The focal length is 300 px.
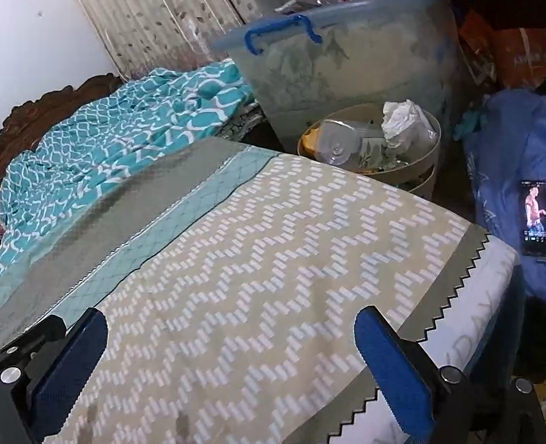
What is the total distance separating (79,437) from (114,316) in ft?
0.480

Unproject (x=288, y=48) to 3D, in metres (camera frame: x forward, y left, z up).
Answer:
(0.492, -0.038, 0.315)

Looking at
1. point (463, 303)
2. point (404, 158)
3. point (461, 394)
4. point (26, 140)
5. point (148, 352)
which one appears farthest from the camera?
point (26, 140)

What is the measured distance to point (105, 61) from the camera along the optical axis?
201.9cm

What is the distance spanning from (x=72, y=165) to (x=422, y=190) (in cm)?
146.9

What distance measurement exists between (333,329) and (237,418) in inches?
3.56

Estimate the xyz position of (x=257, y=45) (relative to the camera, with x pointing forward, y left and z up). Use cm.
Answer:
(49.2, 1.8, 32.5)

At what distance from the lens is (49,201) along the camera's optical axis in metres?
1.009

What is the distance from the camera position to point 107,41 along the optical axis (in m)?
1.885

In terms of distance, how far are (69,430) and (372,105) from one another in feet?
1.985

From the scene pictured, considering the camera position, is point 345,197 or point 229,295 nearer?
point 229,295

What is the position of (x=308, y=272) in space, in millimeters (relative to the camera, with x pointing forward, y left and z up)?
(250, -30, -42)

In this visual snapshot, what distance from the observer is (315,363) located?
18.7 centimetres

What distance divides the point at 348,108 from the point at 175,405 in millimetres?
493

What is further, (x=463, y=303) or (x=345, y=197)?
(x=345, y=197)

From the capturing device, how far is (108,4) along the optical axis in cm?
154.6

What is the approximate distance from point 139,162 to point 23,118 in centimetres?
193.6

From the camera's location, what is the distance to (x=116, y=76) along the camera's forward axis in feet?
6.935

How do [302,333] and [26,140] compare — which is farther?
[26,140]

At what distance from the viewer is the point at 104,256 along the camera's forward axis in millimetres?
413

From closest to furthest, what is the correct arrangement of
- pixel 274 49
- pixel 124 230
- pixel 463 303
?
pixel 463 303
pixel 124 230
pixel 274 49

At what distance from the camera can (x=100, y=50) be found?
1.959m

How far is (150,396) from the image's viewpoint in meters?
0.203
